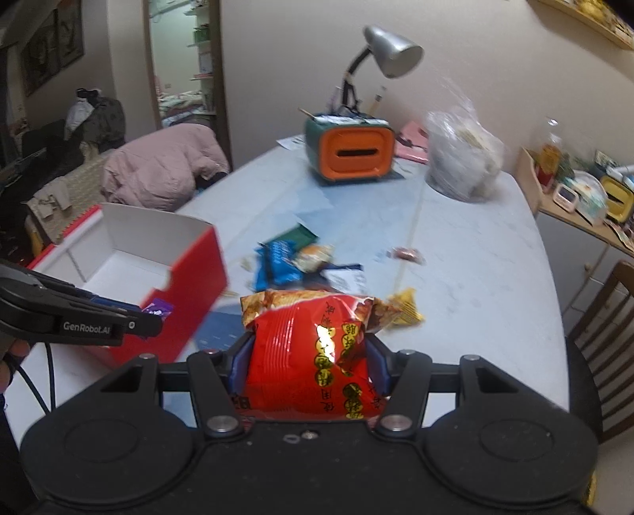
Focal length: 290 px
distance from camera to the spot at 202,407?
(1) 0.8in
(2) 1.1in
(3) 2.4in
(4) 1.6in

(3)

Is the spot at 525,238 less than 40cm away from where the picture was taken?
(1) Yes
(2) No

(2)

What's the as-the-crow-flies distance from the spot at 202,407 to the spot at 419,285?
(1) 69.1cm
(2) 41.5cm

(2)

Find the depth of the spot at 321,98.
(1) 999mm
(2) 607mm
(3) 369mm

(1)

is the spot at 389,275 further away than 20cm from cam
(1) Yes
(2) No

(1)

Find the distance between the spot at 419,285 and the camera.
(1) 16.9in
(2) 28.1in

(1)

